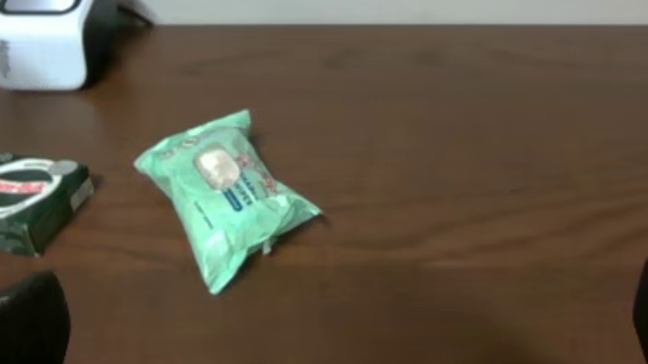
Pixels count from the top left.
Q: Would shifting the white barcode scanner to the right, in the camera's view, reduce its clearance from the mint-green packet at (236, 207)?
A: yes
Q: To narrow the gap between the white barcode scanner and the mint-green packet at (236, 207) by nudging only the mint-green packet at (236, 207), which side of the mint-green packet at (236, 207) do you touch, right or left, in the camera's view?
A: right
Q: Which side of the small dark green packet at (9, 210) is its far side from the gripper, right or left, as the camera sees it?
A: left
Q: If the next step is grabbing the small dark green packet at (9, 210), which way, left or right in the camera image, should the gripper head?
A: left
